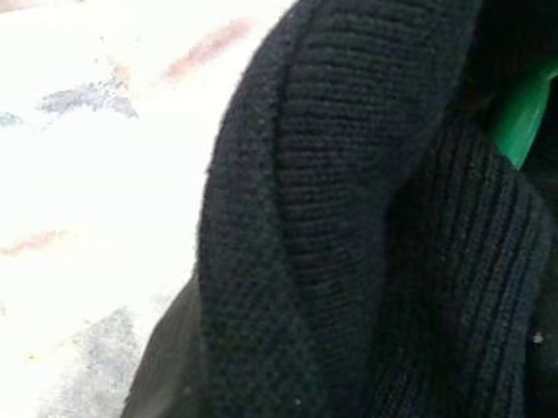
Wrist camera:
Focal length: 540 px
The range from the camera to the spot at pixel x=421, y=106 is 5.8 cm.
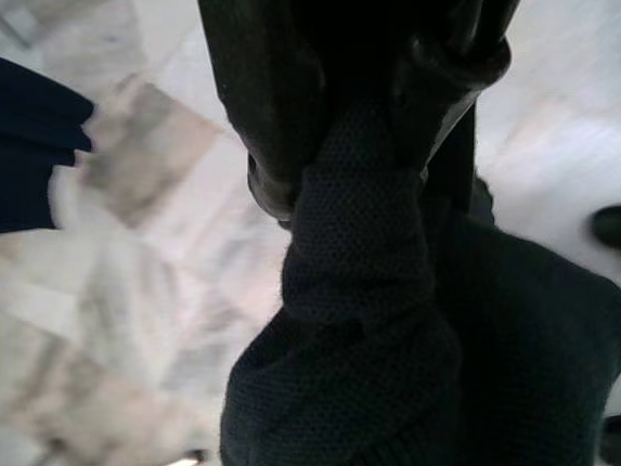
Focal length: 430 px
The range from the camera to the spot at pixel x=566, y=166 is 63.3 cm.
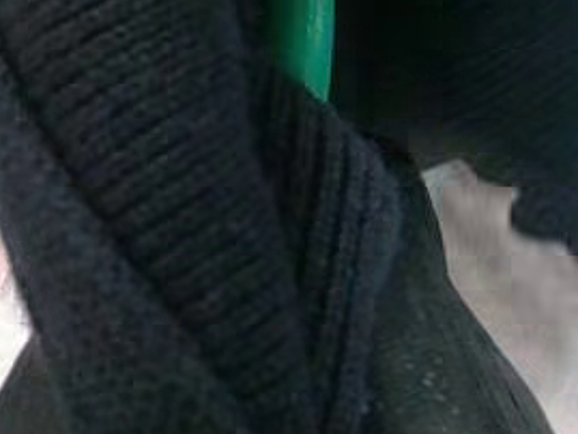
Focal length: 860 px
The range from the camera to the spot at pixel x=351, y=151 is 6.7 cm.
